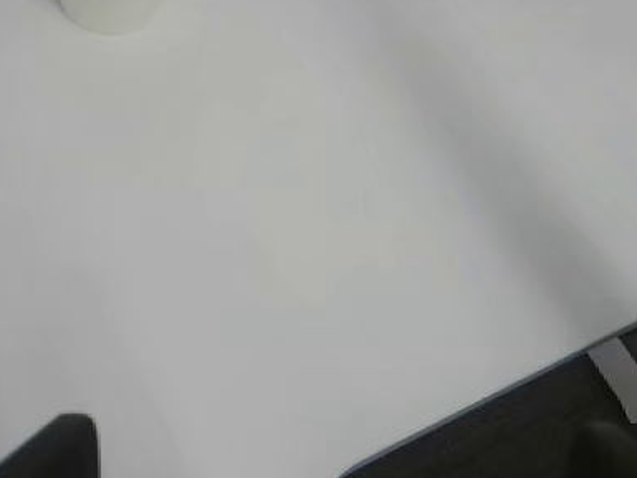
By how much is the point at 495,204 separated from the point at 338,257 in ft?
0.285

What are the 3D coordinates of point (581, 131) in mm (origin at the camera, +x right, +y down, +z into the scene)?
(140, -57, 432)

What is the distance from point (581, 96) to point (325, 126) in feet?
0.482

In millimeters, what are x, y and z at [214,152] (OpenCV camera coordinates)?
(-50, -41, 391)

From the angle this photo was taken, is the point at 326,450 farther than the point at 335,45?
No

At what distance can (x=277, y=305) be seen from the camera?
35.2 cm

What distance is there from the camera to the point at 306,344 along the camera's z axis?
13.53 inches

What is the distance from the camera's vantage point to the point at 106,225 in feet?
1.188

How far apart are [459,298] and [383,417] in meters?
0.069

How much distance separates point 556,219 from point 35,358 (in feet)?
0.811

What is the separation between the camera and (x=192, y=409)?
0.322 meters

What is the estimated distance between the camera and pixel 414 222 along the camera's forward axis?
1.263 ft

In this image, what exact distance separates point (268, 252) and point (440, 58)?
0.525 ft

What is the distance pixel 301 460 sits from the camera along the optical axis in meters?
0.317

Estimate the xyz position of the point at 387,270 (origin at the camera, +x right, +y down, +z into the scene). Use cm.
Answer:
(3.2, 1.4, 36.8)

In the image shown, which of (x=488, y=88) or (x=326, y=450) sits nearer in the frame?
(x=326, y=450)

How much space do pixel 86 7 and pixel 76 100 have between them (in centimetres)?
4.9

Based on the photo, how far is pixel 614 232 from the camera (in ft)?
1.307

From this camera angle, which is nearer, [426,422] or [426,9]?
[426,422]

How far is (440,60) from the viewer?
446 mm

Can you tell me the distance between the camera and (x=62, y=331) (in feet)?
1.091
